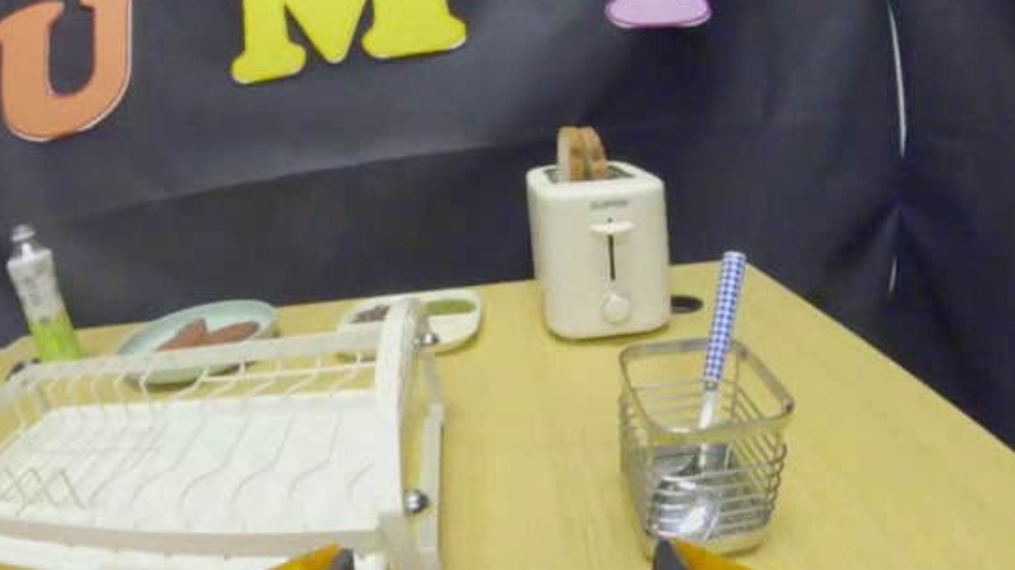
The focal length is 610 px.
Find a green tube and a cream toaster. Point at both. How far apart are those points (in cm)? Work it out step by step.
Green tube: at (44, 300), depth ≈ 55.7 cm
Cream toaster: at (599, 247), depth ≈ 54.4 cm
Offset across the image ≈ 63.3 cm
Depth offset = 55.7 − 54.4 = 1.3 cm
Distance = √(offset across the image² + depth offset²) = √(63.3² + 1.3²) = 63.3 cm
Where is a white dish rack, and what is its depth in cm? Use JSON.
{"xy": [176, 467], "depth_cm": 38.7}
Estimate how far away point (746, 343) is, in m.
0.552
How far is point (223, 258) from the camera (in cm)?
84.3
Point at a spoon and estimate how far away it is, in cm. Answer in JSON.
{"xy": [716, 354], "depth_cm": 31.7}
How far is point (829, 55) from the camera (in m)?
0.791
